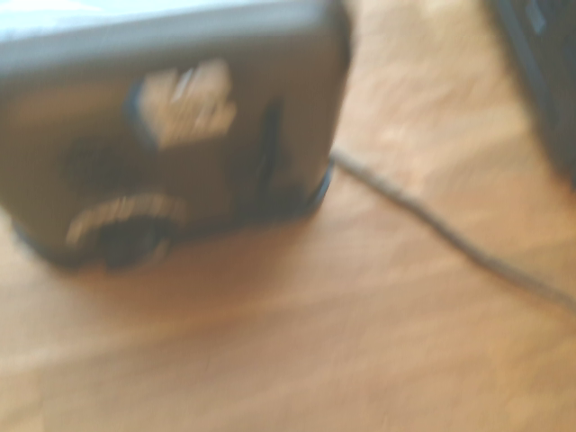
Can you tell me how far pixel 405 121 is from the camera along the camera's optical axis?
36.1cm

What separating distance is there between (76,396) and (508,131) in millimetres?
310

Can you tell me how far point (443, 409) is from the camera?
0.31 m

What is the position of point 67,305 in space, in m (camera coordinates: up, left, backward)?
(-0.048, 0.120, -0.298)

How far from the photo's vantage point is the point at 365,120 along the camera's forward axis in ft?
1.17

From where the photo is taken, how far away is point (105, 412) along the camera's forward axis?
284 mm

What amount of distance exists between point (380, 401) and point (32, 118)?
228 mm

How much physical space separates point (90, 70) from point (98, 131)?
25 mm

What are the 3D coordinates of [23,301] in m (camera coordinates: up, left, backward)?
(-0.045, 0.142, -0.296)

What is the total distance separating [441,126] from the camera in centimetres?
36.3

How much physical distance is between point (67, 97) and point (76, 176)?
47 mm

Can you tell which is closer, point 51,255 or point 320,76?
point 320,76

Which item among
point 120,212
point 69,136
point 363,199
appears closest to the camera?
point 69,136

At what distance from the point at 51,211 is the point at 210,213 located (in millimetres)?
79

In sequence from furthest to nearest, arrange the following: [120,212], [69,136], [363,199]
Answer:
[363,199]
[120,212]
[69,136]

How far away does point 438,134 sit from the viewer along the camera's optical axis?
1.183 ft

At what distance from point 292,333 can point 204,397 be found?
0.06 metres

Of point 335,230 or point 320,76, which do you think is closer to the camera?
point 320,76

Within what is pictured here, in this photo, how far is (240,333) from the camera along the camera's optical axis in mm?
306

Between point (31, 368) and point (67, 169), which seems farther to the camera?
point (31, 368)

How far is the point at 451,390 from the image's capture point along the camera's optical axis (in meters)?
0.31

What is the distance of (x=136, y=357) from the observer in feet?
0.97

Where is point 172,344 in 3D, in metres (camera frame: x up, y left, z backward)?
(-0.070, 0.063, -0.299)
